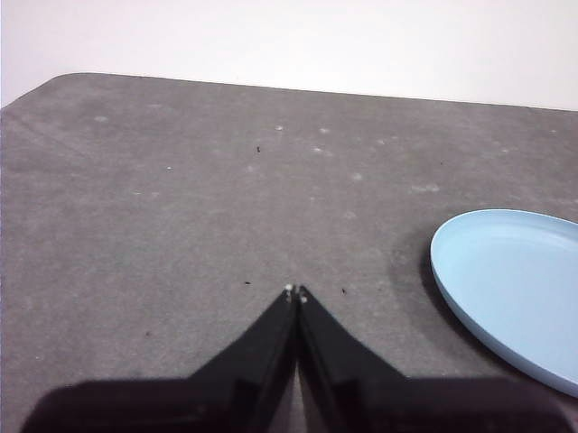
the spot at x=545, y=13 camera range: 69.1 centimeters
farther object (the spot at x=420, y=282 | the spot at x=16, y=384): the spot at x=420, y=282
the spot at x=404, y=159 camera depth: 53.3 centimeters
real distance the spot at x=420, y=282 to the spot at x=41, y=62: 72.4 centimeters
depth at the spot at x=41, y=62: 70.2 centimeters
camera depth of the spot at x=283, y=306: 11.3 centimeters
